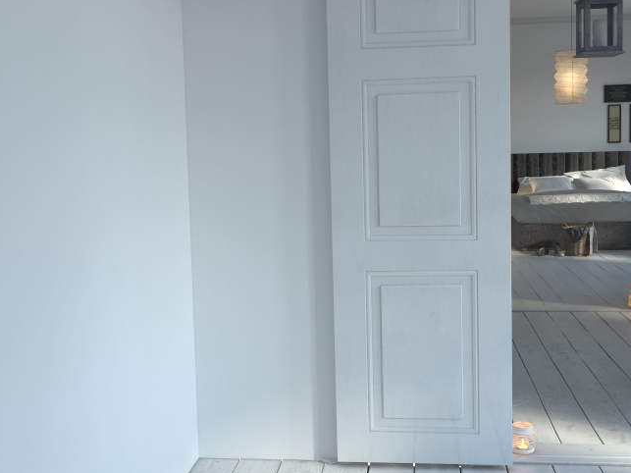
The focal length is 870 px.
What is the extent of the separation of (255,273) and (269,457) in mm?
748

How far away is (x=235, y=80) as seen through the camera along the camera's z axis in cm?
336

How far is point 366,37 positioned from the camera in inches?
127

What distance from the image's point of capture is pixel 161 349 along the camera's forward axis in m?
3.05

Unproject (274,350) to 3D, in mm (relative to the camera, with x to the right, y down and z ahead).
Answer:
(-164, 453, 3459)

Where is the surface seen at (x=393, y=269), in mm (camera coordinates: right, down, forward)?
(293, 124, 3294)

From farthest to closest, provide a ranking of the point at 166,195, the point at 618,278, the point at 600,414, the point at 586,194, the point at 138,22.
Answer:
1. the point at 586,194
2. the point at 618,278
3. the point at 600,414
4. the point at 166,195
5. the point at 138,22

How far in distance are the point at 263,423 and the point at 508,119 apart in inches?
60.0

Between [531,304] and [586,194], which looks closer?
[531,304]

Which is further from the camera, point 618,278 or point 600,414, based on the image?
point 618,278

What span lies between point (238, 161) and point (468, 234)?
3.04 ft

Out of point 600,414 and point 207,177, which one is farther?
point 600,414

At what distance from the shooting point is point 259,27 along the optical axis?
131 inches

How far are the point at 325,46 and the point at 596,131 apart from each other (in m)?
9.03

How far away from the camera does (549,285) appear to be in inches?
293

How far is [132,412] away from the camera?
274cm

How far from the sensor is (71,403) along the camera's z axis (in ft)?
7.42

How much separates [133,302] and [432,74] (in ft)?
4.47

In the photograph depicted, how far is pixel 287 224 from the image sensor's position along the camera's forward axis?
11.1ft

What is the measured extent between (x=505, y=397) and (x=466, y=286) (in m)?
0.45

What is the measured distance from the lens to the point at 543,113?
456 inches

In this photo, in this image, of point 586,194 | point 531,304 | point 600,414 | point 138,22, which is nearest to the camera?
point 138,22

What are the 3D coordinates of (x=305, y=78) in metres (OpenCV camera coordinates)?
(-0.04, -0.60, 3.33)
